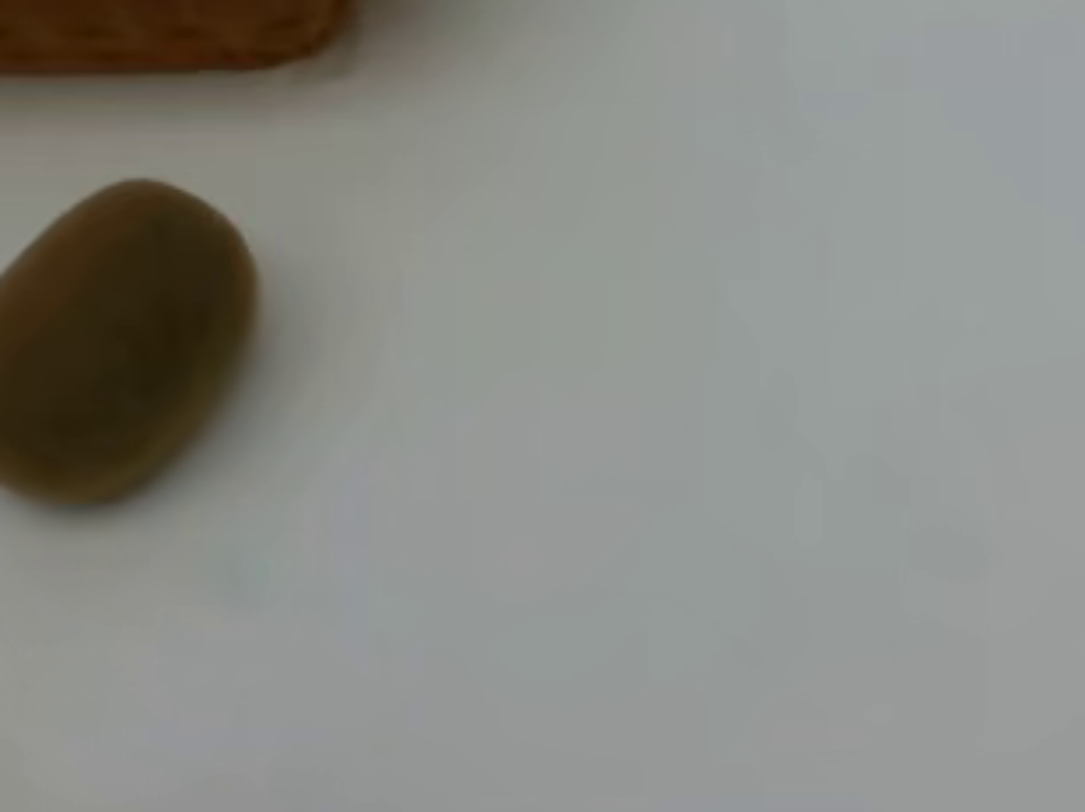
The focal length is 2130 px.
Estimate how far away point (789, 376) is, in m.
0.475
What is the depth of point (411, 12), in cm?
56.8
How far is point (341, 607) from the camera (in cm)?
44.3
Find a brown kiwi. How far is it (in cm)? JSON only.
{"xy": [99, 348], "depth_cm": 45.4}
